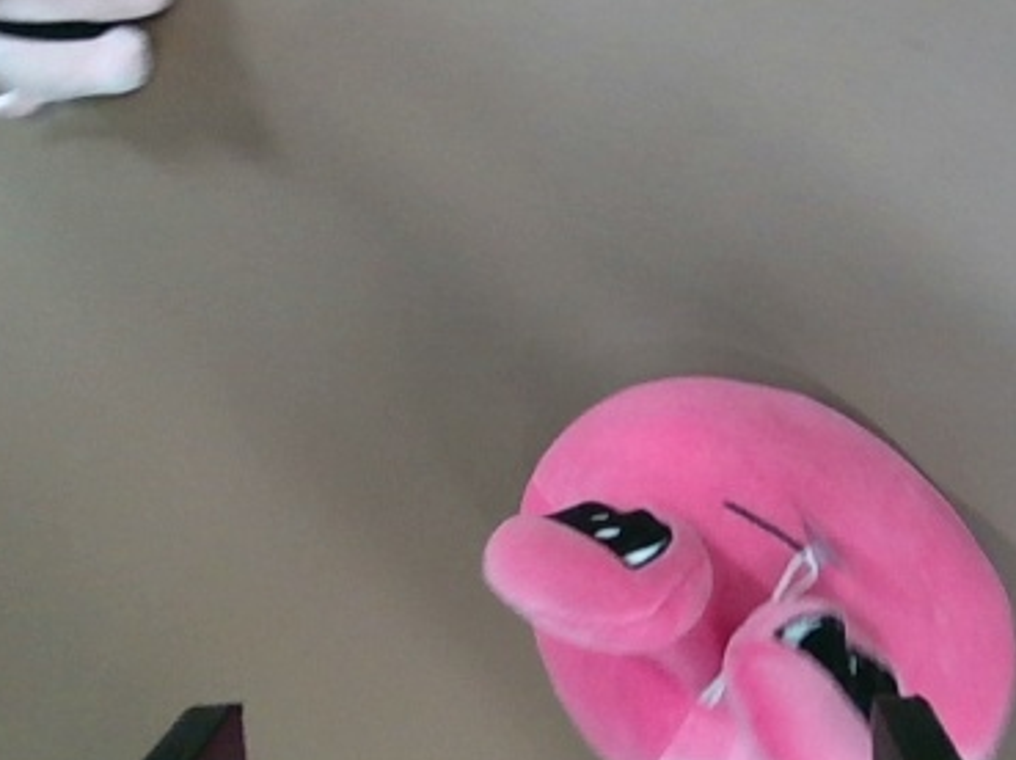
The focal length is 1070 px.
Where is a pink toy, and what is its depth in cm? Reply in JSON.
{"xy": [731, 568], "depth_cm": 30.8}
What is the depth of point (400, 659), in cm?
53.8
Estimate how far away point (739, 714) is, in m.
0.272
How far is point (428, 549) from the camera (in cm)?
53.2
